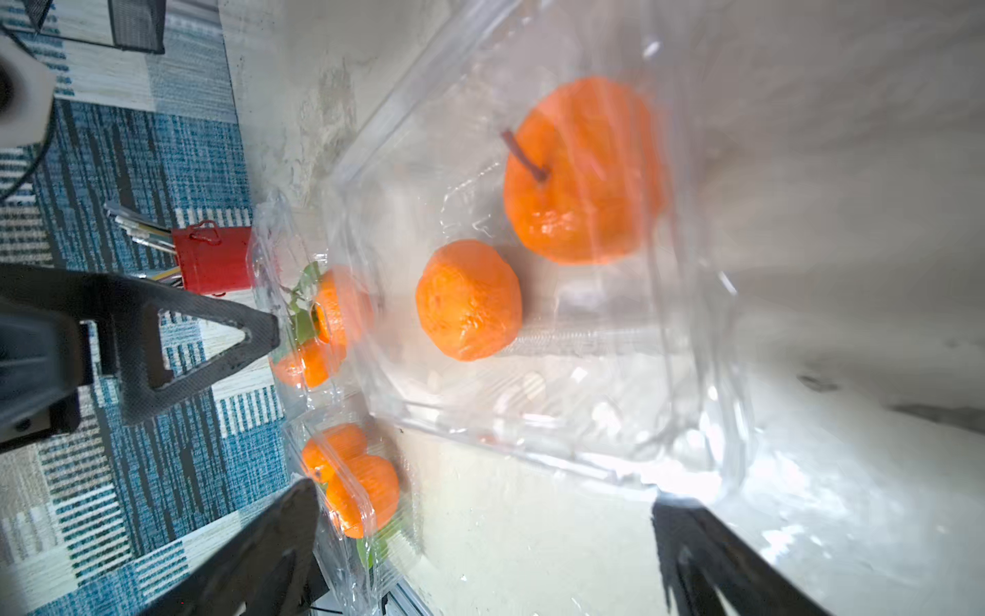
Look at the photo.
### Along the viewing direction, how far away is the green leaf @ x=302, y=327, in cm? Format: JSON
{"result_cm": 28.2}

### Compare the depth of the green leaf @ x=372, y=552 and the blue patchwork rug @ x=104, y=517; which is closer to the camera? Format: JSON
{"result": "green leaf"}

